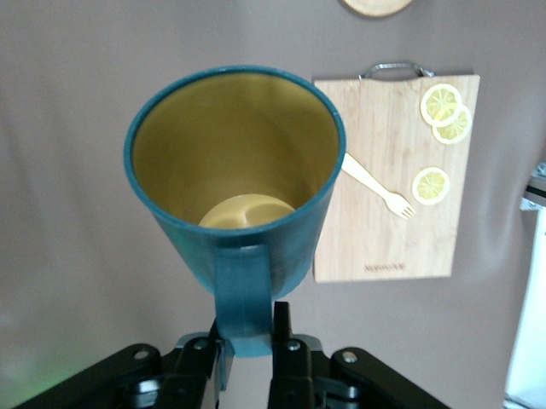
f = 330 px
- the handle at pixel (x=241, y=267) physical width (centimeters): 1.8
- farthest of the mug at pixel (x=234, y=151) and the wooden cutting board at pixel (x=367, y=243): wooden cutting board
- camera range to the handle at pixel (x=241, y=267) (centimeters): 10.7
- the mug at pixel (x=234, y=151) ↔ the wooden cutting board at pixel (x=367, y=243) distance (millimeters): 426
